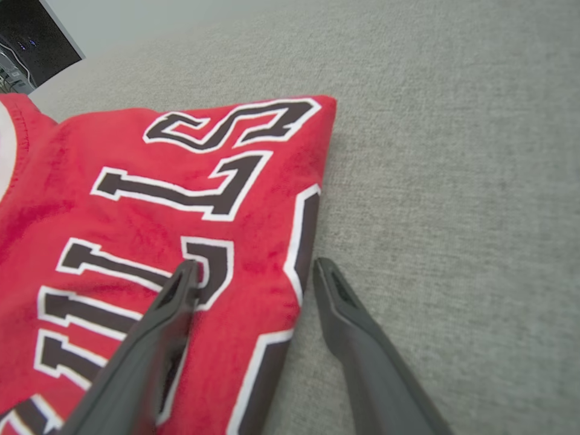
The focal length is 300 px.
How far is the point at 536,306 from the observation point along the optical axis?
0.08 m

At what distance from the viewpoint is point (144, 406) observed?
0.06m

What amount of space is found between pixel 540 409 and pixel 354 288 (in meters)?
0.05

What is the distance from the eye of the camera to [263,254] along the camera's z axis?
0.09 meters

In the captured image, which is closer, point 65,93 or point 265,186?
point 265,186

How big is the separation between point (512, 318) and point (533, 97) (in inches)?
3.37

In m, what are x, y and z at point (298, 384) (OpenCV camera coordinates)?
(0.002, 0.046, 0.080)

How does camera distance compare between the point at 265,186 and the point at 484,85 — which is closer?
the point at 265,186

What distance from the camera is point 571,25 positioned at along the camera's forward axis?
142 millimetres

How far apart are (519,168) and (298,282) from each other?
0.08m

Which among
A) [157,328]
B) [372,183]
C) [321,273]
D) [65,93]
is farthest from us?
[65,93]

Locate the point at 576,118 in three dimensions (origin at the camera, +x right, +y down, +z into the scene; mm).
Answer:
(94, -32, 109)

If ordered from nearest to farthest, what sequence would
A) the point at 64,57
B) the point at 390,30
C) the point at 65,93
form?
the point at 390,30 → the point at 65,93 → the point at 64,57

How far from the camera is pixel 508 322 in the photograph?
0.08 metres

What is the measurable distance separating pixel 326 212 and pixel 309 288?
0.03m

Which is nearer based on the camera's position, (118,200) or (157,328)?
(157,328)

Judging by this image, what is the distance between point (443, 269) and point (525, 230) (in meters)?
0.03

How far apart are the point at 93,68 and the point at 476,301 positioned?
45.1cm

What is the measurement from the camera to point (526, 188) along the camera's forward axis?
9.7 cm

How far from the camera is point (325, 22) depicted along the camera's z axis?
21.4 centimetres

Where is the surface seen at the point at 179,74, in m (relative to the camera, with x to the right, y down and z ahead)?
(-0.087, -0.112, 0.231)

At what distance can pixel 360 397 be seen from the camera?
6.7 cm

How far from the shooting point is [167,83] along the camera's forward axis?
0.23m
